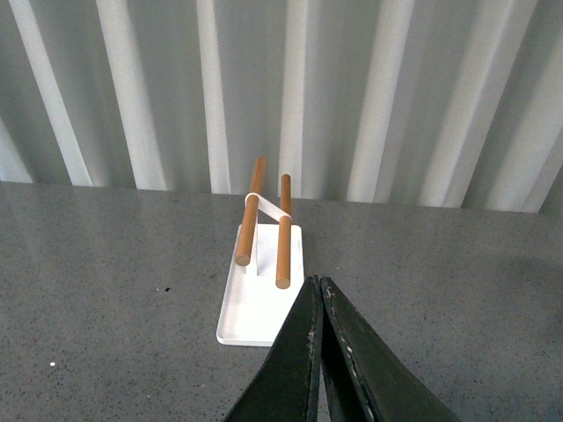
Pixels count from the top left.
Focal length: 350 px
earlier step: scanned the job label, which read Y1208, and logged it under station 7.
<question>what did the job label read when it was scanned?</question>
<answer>the job label read Y1208.</answer>
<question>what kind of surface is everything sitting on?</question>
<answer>a dark grey speckled surface</answer>
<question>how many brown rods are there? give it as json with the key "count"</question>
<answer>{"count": 2}</answer>
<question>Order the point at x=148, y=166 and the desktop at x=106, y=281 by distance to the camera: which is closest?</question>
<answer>the desktop at x=106, y=281</answer>
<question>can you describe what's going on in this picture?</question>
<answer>a white tray-like base with brown rods held on a white support sits on a dark speckled surface. behind it is a pale backdrop with vertical folds or panels. the dark tip of a gripper pokes in from the bottom edge.</answer>
